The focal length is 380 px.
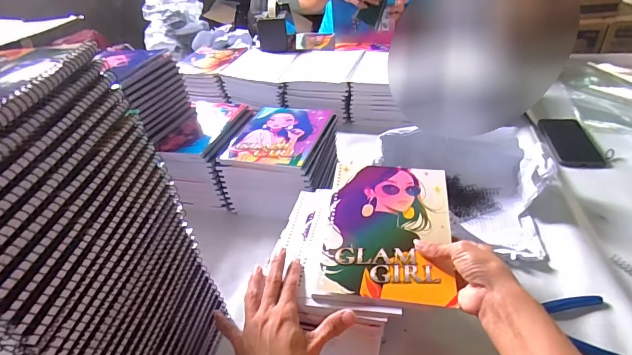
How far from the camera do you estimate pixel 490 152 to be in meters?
0.671

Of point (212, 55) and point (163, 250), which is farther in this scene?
point (212, 55)

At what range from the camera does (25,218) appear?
21.4 cm

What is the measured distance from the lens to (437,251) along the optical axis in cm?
41.5

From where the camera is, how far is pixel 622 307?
18.22 inches

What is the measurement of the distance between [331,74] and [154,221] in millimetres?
634

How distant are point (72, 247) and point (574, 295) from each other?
0.557 meters

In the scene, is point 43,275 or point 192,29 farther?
point 192,29

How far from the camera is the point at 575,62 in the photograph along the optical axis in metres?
1.104

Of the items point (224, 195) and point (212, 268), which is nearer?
point (212, 268)

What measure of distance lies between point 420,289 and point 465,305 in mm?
46

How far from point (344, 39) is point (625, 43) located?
1304mm

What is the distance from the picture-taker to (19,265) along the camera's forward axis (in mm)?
209

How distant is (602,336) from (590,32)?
4.961 feet

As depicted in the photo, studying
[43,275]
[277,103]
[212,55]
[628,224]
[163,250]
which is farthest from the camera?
[212,55]

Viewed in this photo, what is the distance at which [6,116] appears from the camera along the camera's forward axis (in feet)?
0.663

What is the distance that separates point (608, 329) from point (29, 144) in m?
0.587

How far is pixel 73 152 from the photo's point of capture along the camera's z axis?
26.1 cm

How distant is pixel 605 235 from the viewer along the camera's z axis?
56.1 centimetres

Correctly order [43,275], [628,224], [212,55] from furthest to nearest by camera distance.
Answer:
[212,55] → [628,224] → [43,275]

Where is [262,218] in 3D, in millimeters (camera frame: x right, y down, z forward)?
(-94, 72, 666)

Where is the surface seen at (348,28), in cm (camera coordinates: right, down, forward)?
(10.3, -46.5, 119.8)

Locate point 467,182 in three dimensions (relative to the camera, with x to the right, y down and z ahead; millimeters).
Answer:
(272, 9, 687)
